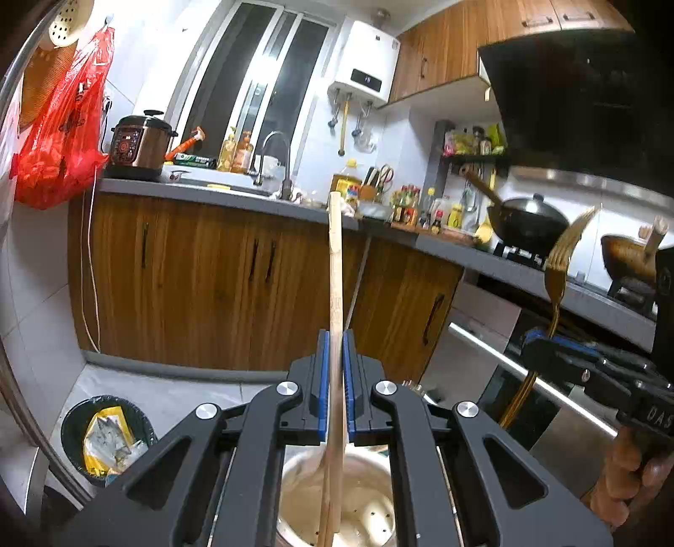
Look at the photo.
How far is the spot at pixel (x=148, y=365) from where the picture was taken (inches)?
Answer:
33.0 in
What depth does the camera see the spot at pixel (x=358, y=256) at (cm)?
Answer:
105.0 cm
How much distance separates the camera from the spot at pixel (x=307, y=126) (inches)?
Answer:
53.2 in
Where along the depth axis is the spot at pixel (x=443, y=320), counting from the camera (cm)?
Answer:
65.5 cm
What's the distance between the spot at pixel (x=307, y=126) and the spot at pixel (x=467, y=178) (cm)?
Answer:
113.6 cm
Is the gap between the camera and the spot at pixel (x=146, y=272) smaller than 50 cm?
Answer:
nope
